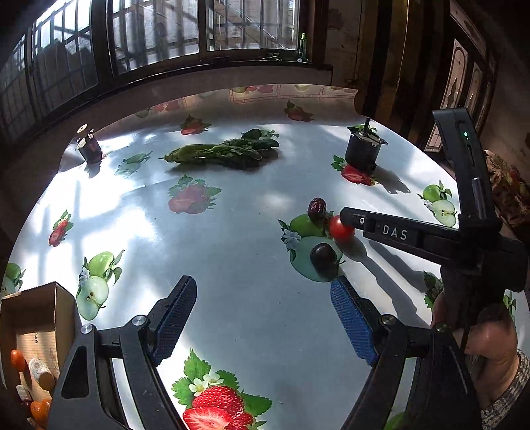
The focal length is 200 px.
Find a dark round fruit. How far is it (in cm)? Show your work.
Pixel: (323, 255)
Edge pixels: (313, 266), (336, 255)
Size in the image = √((336 - 313)² + (266 - 255)²) = 25 px
Actual size ≈ 2.5 cm
Distance from the camera = focal length · actual size / size in the image = 200 · 2.5 / 25 = 20.0 cm
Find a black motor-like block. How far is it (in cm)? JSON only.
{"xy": [363, 150], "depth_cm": 29.2}
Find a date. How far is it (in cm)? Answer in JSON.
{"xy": [317, 208], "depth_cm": 22.9}
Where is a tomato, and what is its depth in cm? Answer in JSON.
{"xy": [341, 228], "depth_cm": 19.6}
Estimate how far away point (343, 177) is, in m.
0.300
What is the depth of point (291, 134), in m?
0.397
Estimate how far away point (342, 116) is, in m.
0.492
